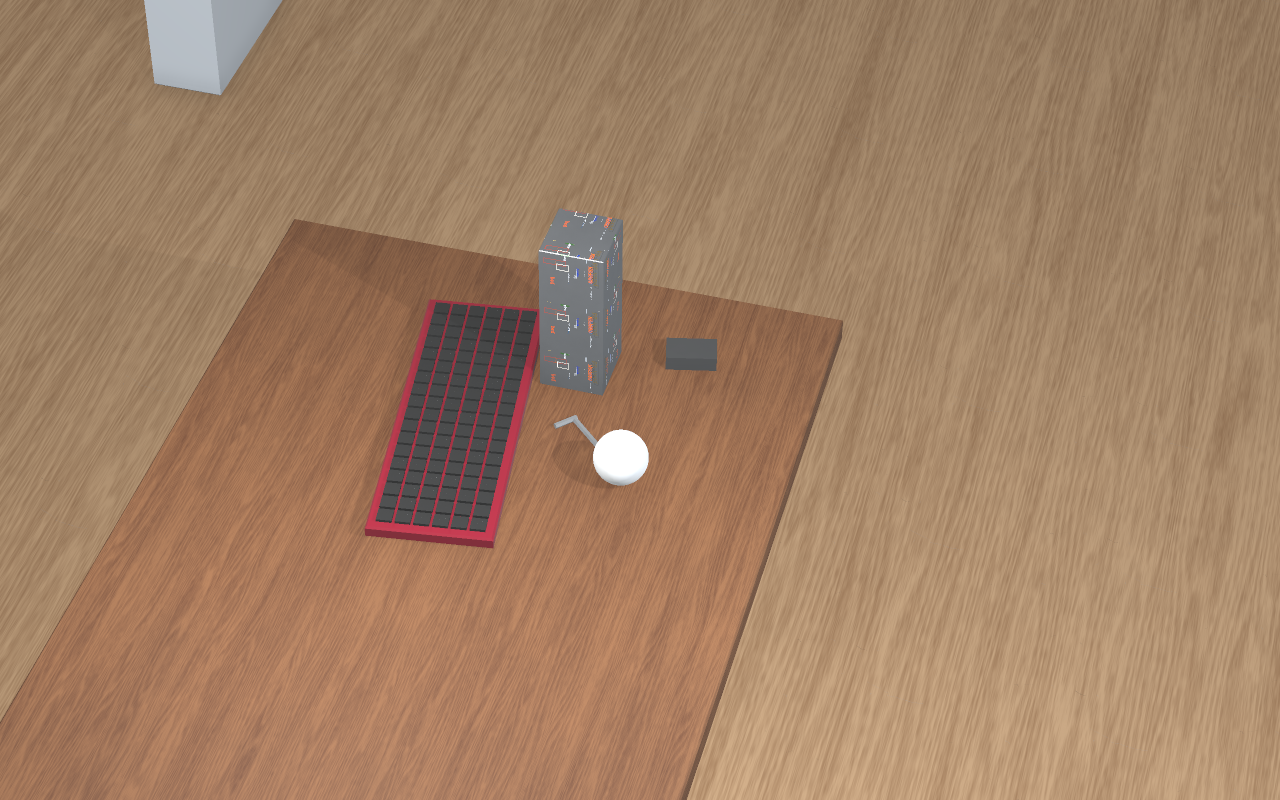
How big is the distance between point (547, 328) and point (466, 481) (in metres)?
0.194

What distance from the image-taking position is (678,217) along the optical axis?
4.201m

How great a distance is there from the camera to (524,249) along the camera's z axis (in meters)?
4.140

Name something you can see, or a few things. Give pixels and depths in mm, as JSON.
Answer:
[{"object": "box", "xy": [580, 301], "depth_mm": 2907}, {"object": "keyboard", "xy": [457, 425], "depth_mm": 2925}]

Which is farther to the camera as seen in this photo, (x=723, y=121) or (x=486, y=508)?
(x=723, y=121)

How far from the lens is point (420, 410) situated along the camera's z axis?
2941 millimetres

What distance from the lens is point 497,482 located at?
2.867 meters

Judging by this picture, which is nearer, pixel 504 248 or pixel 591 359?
pixel 591 359

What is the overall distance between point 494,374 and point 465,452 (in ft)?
0.404

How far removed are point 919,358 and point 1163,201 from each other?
536 millimetres

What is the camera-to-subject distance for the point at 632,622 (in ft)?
9.004

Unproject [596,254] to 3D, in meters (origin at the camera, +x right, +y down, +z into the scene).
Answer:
(-0.044, -0.148, 2.874)

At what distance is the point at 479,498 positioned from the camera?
2845 mm

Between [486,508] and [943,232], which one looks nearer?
[486,508]

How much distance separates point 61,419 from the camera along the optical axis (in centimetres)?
385.5

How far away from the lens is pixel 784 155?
431.7 centimetres

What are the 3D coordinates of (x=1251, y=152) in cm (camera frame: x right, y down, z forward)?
(93.9, -38.0, 433.9)

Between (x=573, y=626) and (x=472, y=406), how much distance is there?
0.317 metres
